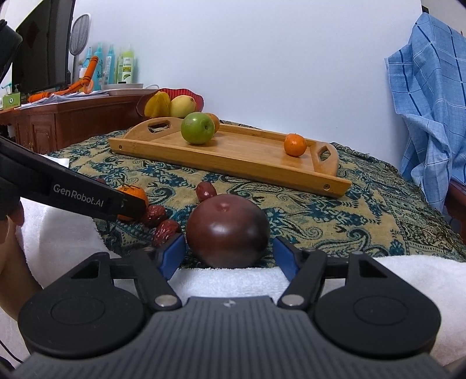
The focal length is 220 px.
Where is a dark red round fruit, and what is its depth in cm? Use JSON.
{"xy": [227, 229], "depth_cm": 14.2}
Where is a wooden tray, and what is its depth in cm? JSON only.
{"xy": [305, 173], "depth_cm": 25.6}
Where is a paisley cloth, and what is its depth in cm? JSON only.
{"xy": [384, 216], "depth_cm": 23.1}
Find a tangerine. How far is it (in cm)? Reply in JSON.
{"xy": [295, 145], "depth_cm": 36.7}
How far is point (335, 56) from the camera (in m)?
0.608
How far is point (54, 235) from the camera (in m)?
0.148
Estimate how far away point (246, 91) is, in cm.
75.9
